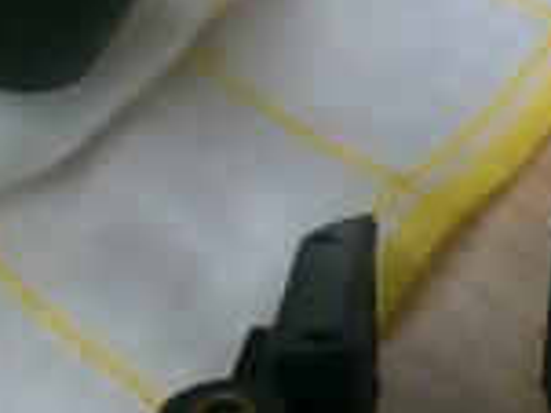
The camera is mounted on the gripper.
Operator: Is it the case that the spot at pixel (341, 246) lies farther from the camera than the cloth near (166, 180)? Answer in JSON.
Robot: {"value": false}
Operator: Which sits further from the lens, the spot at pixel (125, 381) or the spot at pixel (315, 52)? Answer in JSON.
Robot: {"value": "spot at pixel (315, 52)"}
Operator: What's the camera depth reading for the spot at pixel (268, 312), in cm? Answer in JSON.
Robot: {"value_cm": 11.1}
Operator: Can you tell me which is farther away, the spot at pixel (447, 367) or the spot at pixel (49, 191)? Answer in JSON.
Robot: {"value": "spot at pixel (49, 191)"}
